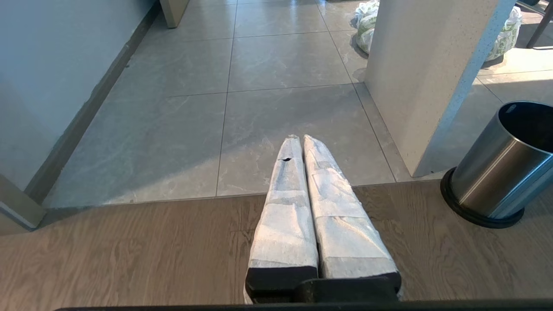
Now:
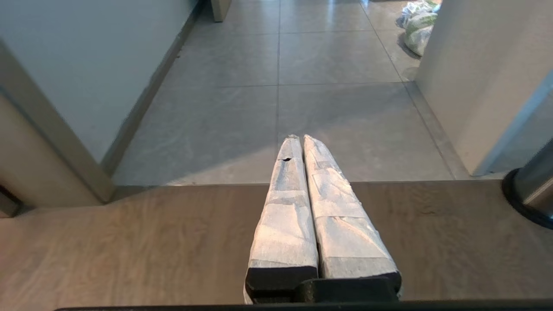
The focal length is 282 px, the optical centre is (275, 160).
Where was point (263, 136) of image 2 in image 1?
[208, 146]
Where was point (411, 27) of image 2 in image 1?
[362, 27]
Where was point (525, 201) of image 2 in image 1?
[460, 200]
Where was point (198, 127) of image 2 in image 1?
[141, 141]
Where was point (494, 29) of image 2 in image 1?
[419, 32]
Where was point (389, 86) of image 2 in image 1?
[339, 88]
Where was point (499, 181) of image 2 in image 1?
[438, 181]
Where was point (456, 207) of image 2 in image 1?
[396, 211]
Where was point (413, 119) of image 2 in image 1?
[360, 121]
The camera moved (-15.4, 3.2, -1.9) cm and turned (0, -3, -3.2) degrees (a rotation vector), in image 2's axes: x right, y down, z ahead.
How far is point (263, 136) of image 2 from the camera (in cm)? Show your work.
Same point in image 1: (208, 146)
Lens distortion: small
With the camera's turn undone = (208, 146) rotated by (0, 3, 3.2) degrees = (224, 143)
Disparity in x = 224 - 263 = -39 px
Pixels from centre = 224 - 275 = -51 px
Depth = (focal length × move right - pixels from centre × move ahead) / disparity = (282 × (-15.4) - (-51) × (-1.9)) / (-39) = (-4342.8 - 96.9) / (-39) = -4439.7 / (-39) = 113.8 cm
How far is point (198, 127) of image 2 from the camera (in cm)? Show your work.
Same point in image 1: (141, 141)
Lens distortion: small
With the camera's turn undone = (141, 141) rotated by (0, 3, 3.2) degrees = (160, 135)
Disparity in x = 160 - 198 = -38 px
Pixels from centre = 160 - 275 = -115 px
Depth = (focal length × move right - pixels from centre × move ahead) / disparity = (282 × (-15.4) - (-115) × (-1.9)) / (-38) = (-4342.8 - 218.5) / (-38) = -4561.3 / (-38) = 120.0 cm
